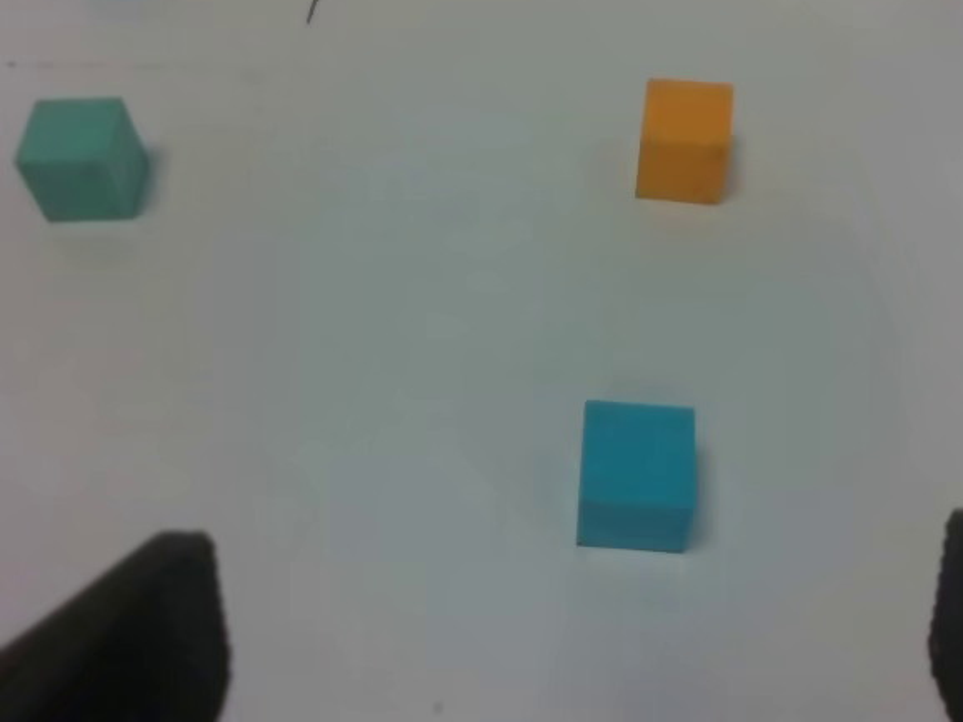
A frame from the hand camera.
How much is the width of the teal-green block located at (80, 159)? approx. 63 millimeters
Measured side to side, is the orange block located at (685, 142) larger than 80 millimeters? no
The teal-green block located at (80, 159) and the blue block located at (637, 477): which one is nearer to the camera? the blue block
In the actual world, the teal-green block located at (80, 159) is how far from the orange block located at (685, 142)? approx. 271 millimeters
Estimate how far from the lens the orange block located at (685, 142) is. approx. 462 millimeters
